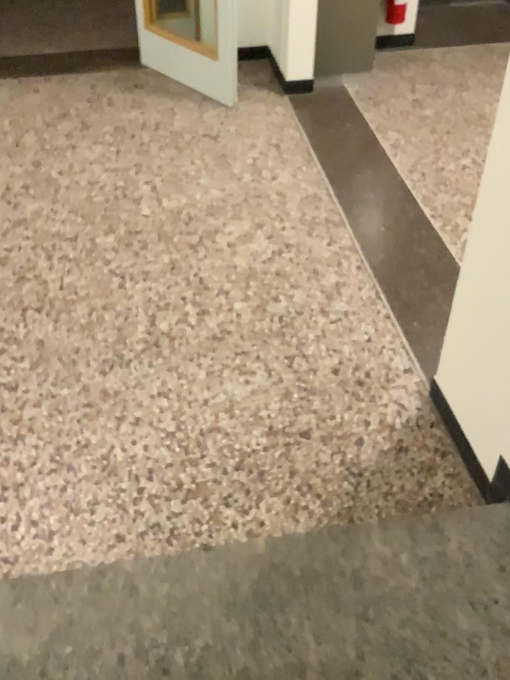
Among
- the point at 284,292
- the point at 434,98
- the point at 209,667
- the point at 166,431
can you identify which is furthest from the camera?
the point at 434,98

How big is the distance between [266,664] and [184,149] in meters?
3.14

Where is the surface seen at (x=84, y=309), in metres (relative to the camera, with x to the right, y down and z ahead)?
(-0.74, -0.13, 3.29)

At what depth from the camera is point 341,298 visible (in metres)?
3.34

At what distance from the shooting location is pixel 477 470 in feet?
8.52

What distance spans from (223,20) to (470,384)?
312 centimetres

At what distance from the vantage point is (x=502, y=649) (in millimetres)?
1833

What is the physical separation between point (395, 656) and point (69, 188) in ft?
9.73

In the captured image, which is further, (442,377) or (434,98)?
(434,98)

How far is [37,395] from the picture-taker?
2917 mm

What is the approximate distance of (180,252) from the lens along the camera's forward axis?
3601 millimetres

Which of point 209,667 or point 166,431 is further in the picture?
point 166,431

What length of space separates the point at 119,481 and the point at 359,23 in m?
3.36

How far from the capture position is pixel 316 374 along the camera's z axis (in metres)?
3.01

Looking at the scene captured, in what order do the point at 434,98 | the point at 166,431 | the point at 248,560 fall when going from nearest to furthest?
the point at 248,560, the point at 166,431, the point at 434,98

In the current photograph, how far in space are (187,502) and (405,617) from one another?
2.84ft

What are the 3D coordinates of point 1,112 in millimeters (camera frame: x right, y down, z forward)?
(-1567, -1403, 4639)

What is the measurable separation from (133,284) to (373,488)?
1.45 meters

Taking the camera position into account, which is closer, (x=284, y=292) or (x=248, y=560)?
(x=248, y=560)

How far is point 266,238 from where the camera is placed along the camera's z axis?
12.1 feet

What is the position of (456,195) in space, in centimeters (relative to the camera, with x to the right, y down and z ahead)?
(104, -75, 396)

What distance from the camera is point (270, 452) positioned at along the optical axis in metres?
2.72

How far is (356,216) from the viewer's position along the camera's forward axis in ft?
12.5
